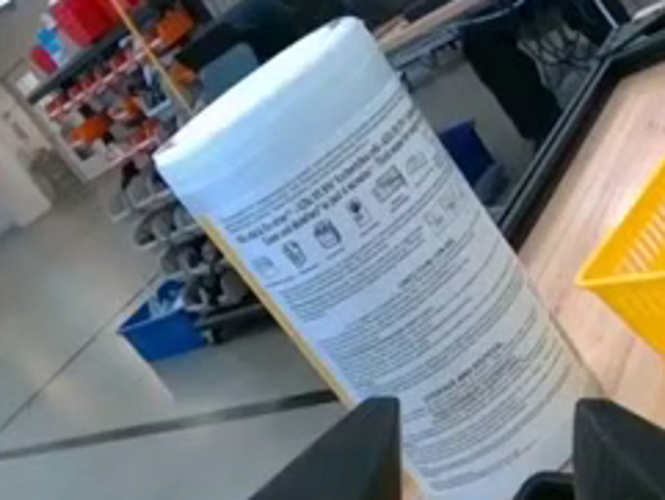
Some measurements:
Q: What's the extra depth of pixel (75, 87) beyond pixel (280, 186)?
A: 259 cm
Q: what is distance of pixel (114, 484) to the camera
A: 321 cm
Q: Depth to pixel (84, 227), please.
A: 496 cm
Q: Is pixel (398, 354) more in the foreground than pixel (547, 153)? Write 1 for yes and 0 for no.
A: 1
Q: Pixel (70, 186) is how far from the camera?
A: 501 cm
